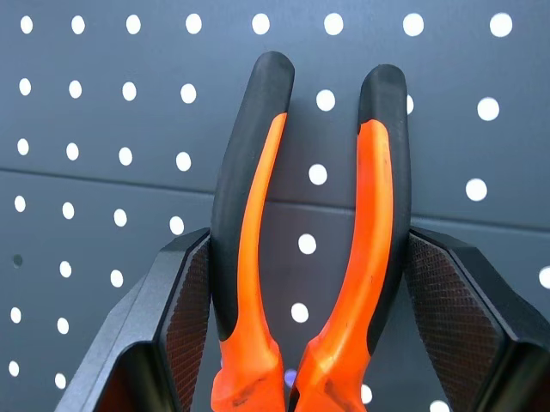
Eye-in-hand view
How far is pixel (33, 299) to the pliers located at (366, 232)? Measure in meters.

0.144 m

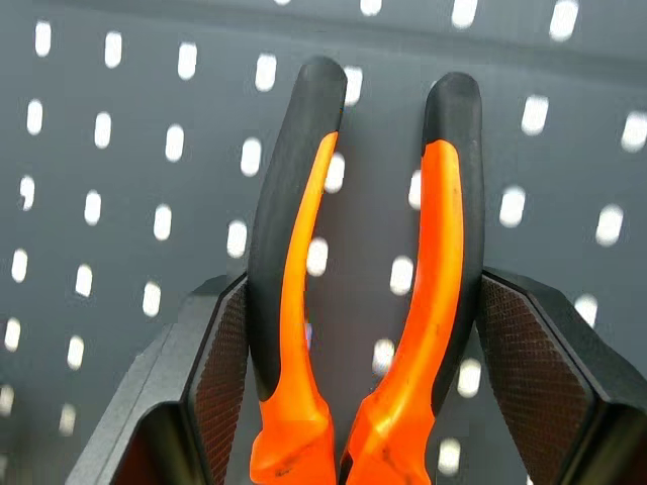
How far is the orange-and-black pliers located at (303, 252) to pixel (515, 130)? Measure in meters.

0.068 m

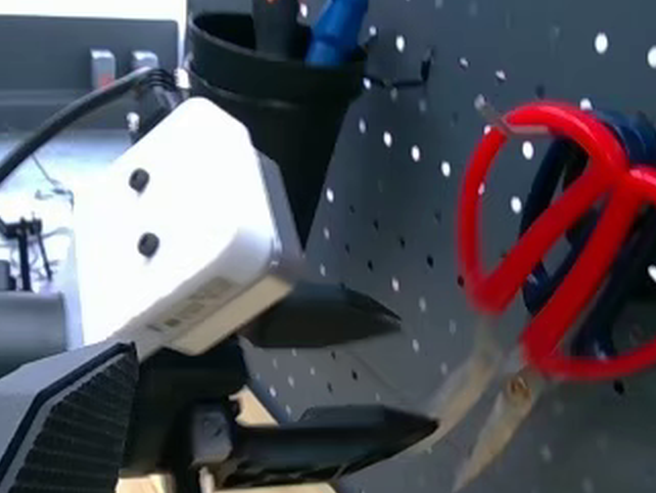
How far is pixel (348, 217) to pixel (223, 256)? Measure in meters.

0.273 m

